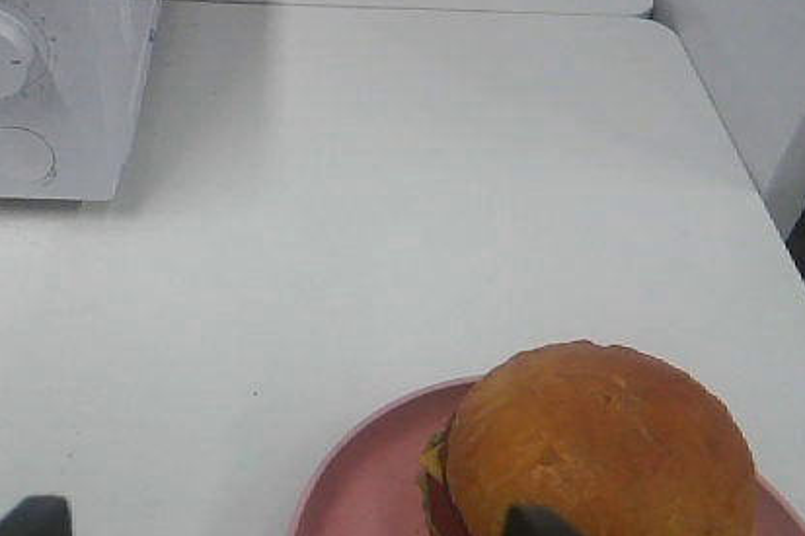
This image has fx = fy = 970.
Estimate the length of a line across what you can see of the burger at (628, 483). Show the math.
Physical size ≈ 11.1 cm
Edge pixels: (420, 480), (757, 486)
Apparent size = √((757 − 420)² + (486 − 480)²) = 337 px
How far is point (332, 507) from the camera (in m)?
0.372
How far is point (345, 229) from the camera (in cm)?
51.2
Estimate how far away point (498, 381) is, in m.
0.327
